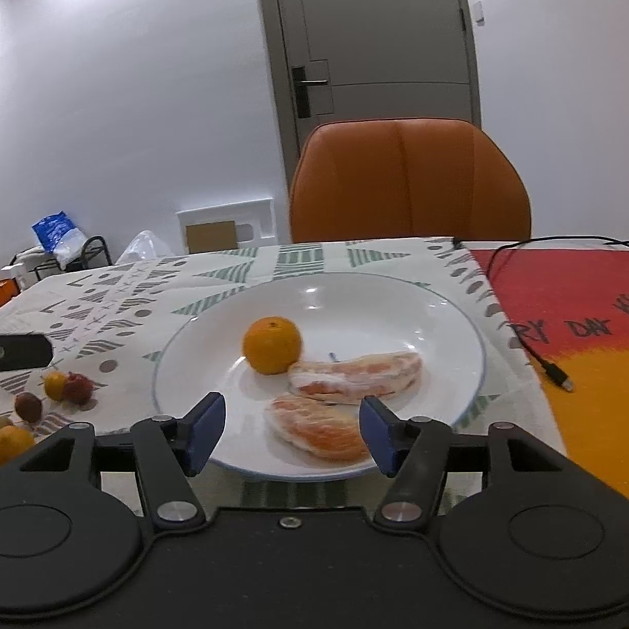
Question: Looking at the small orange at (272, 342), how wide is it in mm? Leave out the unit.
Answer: 41

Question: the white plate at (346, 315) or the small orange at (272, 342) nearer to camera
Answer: small orange

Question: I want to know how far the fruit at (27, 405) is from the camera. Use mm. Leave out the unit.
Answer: 247

